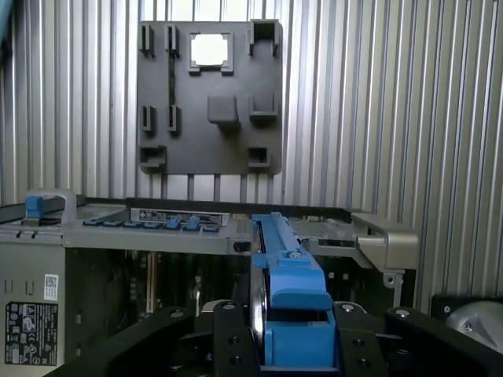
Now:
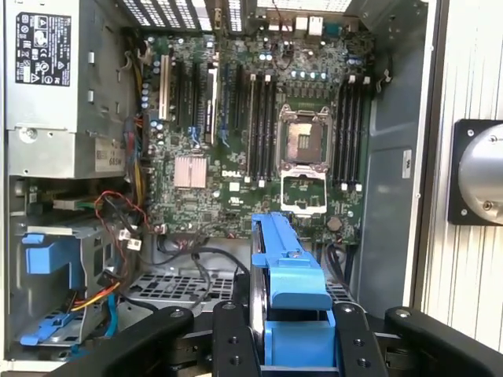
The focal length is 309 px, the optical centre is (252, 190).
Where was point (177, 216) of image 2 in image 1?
out of view
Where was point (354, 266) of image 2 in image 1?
out of view
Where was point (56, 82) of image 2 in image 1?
[44, 362]
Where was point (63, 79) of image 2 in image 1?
[50, 359]
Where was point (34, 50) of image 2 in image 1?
[22, 334]
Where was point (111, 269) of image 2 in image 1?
out of view
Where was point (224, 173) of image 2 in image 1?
hidden
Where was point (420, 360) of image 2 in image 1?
on the gripper
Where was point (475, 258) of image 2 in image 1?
out of view
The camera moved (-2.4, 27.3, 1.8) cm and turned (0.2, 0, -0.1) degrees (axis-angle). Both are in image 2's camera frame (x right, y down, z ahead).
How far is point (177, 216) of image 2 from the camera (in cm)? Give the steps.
In image 1: out of view, so can't triangulate
Depth ≈ 44.5 cm
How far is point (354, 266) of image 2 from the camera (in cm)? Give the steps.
In image 1: out of view, so can't triangulate
Depth ≈ 46.6 cm
